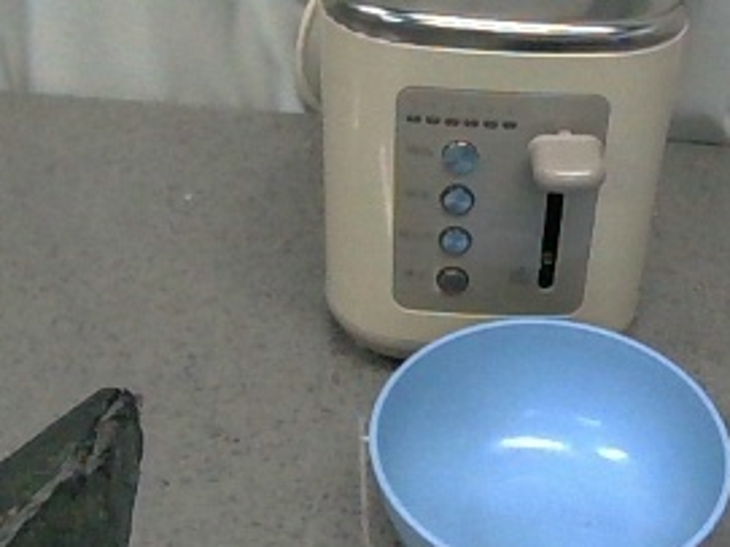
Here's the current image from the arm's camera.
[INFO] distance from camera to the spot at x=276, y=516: 44.5cm
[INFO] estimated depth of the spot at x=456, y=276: 46.6cm
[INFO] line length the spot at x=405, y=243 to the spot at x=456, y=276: 2.7cm
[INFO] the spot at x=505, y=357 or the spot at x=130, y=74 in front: the spot at x=505, y=357
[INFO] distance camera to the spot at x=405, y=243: 45.9cm
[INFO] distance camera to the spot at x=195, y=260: 58.9cm
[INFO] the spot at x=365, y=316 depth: 49.3cm
